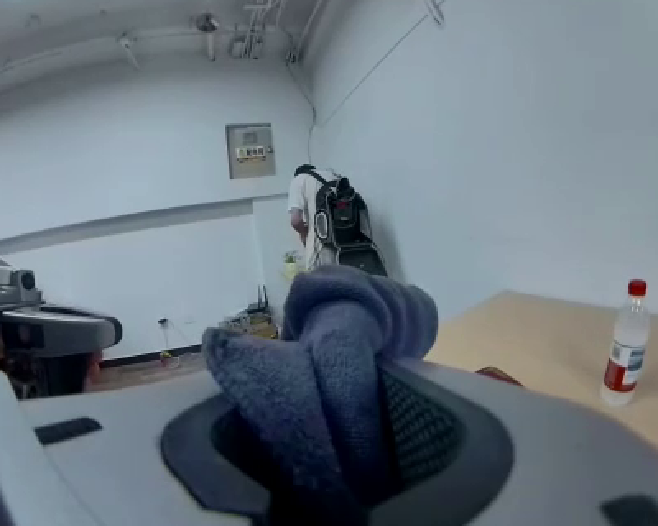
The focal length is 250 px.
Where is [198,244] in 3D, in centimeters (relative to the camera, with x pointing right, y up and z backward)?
(-122.6, 15.9, -217.8)

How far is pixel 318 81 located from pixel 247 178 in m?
1.260

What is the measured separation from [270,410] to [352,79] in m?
2.145

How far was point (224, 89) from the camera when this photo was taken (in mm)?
2074

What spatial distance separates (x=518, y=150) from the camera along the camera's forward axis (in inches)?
28.54

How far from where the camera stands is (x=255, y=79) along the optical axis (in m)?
2.189

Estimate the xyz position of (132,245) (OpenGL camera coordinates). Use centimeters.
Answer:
(-177.9, 11.7, -192.0)

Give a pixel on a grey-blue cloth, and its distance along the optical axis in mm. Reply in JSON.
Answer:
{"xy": [328, 362], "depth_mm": 87}

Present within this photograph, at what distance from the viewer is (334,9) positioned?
1502 mm

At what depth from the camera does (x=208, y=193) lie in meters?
2.137

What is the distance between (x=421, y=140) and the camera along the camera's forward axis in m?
1.180

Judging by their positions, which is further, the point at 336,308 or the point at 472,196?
the point at 472,196

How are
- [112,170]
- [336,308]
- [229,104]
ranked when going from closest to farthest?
1. [336,308]
2. [112,170]
3. [229,104]

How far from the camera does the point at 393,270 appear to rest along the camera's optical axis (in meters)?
1.644

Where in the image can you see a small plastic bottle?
[622, 342]

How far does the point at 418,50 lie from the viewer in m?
0.989

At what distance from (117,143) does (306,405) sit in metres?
2.765

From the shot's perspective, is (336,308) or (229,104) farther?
(229,104)

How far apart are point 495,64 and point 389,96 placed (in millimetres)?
756
